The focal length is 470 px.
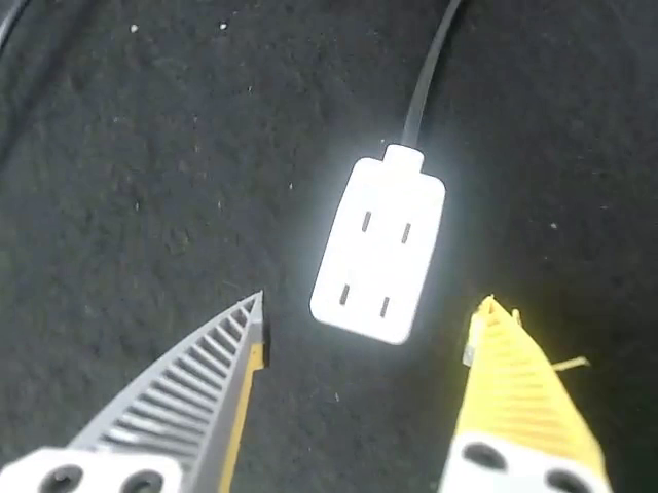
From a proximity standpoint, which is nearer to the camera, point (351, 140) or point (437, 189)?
point (437, 189)

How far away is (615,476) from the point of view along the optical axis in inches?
5.76

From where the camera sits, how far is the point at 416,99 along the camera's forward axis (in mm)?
156

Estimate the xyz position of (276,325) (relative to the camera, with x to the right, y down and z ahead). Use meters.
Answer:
(-0.014, 0.029, 0.161)

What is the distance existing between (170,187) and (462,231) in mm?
102

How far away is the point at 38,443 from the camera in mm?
171

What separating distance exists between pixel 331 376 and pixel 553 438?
3.40 inches

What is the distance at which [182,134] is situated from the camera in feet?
0.543

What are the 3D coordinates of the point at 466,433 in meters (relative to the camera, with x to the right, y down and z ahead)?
(0.025, 0.033, 0.079)

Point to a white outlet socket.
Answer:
[379, 248]

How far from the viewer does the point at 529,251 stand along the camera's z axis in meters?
0.151

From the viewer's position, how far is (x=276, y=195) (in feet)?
0.529

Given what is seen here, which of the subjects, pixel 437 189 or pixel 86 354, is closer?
pixel 437 189

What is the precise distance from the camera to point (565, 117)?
0.491ft

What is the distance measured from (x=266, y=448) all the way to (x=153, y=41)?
14.8 centimetres

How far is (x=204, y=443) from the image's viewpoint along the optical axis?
80mm

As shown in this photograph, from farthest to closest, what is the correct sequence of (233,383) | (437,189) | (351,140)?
(351,140), (437,189), (233,383)

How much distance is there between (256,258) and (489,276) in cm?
7.8
